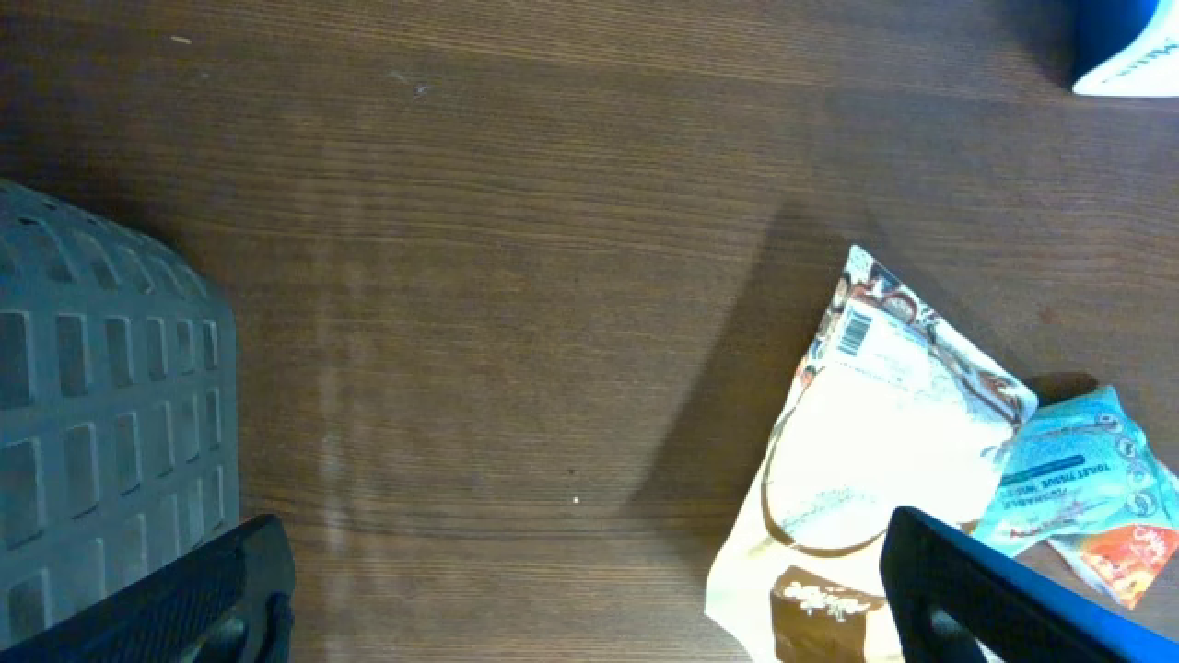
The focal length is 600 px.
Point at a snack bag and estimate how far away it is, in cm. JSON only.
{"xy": [907, 411], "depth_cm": 31.5}
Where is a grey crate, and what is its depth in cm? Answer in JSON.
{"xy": [116, 323], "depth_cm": 21.4}
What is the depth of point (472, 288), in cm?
33.0
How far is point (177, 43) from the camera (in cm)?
31.6
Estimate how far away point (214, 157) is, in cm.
31.8
